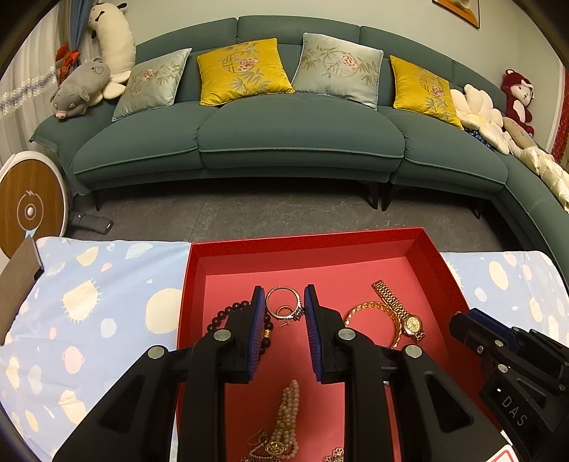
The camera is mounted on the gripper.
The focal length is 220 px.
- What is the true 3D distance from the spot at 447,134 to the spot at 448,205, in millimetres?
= 460
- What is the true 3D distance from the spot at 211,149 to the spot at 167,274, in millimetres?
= 551
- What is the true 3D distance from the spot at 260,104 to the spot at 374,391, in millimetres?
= 876
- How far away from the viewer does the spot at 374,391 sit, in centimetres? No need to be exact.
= 5
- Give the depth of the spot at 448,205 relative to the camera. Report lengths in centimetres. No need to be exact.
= 98
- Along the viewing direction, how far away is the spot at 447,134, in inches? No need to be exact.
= 26
